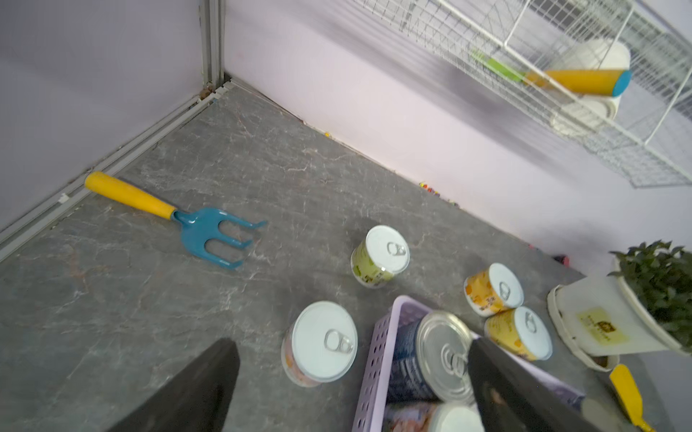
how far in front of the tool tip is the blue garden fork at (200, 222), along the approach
Roughly 23.4 centimetres.
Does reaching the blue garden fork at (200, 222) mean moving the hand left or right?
Left.
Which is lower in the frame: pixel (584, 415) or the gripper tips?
Pixel (584, 415).
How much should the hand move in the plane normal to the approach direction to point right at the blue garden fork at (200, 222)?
20.7 centimetres to the left, then 7.6 centimetres down.
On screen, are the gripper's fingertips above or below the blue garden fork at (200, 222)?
Below.
